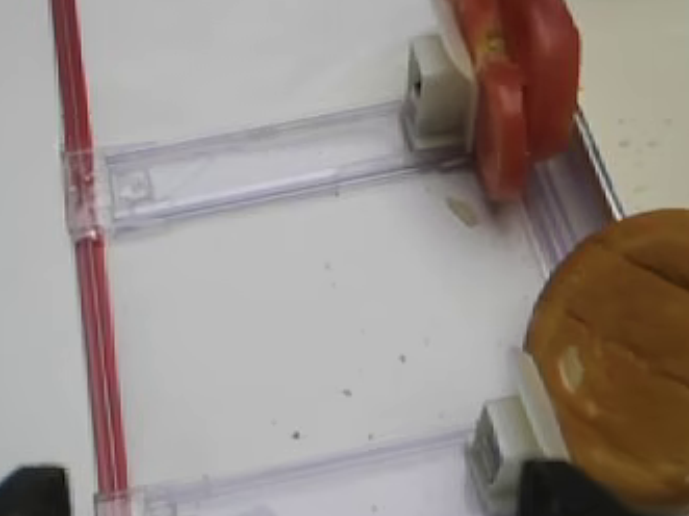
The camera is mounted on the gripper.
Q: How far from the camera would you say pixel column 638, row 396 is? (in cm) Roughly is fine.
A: 30
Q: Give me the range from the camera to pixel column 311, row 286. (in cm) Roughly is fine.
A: 37
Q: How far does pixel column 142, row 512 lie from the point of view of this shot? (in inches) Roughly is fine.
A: 13
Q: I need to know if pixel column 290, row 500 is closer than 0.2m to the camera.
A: No.
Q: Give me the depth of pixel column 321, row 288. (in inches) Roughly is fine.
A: 14
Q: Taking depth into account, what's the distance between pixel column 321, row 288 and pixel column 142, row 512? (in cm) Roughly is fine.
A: 10
